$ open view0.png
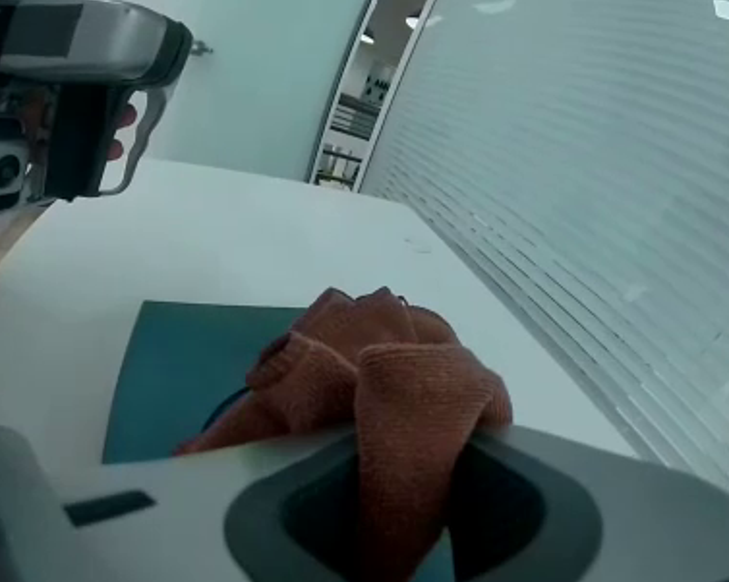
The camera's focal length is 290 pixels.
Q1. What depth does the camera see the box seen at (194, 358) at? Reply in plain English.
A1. 12.7 cm.

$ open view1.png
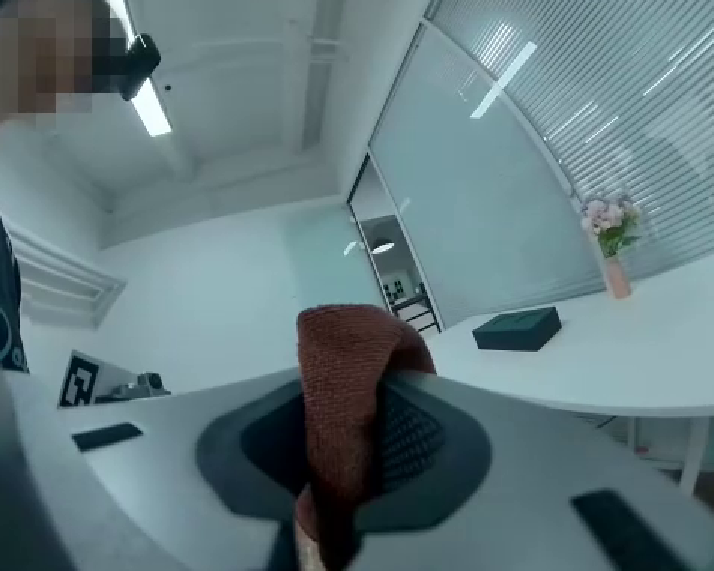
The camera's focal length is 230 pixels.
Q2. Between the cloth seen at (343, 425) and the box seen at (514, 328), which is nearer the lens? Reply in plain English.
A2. The cloth is closer to the camera.

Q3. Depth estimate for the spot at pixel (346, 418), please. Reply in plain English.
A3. Roughly 7.7 cm.

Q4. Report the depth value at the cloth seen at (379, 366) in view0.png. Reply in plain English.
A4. Somewhere near 7.5 cm.

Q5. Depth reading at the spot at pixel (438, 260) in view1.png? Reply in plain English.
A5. 144.7 cm or so.

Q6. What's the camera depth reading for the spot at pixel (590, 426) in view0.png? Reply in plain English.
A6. The camera is 24.9 cm from the spot at pixel (590, 426) in view0.png.

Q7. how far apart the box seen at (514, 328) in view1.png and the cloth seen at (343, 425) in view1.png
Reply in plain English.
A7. Best guess: 68.0 cm.

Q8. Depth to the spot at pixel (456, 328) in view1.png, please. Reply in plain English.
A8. That's 121.8 cm.

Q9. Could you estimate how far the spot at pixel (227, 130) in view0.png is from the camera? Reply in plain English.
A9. Roughly 146.5 cm from the viewpoint.

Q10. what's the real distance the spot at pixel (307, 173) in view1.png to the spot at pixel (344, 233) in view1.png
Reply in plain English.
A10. Straight line: 92.8 cm.

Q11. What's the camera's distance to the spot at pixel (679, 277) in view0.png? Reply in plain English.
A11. Around 20.3 cm.

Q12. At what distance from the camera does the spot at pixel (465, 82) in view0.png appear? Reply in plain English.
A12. Approximately 51.7 cm.

